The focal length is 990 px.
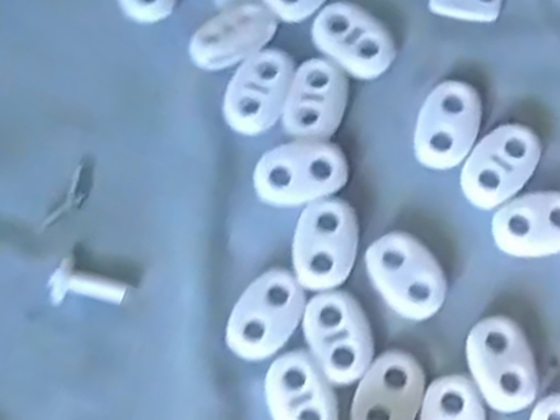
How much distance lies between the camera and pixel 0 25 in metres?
0.265

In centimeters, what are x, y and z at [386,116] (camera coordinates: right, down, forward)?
(2.7, -2.4, 25.1)

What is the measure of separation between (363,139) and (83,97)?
0.072 meters

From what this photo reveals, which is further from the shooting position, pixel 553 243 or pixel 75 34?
pixel 75 34

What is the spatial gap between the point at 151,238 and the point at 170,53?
0.048 meters

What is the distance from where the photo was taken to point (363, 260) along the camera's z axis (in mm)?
240

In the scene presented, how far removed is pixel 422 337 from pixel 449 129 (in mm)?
52

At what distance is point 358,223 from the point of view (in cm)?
24.2

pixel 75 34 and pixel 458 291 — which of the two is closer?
pixel 458 291

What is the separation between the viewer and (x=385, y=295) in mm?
237

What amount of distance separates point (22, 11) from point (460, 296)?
0.441 ft

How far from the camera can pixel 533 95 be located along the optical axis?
0.822 feet

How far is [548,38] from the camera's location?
0.831 ft

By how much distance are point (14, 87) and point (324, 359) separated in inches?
4.19

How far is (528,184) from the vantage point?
0.242 meters

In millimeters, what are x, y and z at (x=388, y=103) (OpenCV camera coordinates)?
(27, -27, 251)

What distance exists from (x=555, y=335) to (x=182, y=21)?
0.407ft

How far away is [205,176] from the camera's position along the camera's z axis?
0.251 metres

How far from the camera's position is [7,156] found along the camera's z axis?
257 millimetres

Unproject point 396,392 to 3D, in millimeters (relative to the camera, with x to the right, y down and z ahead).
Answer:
(27, 43, 230)
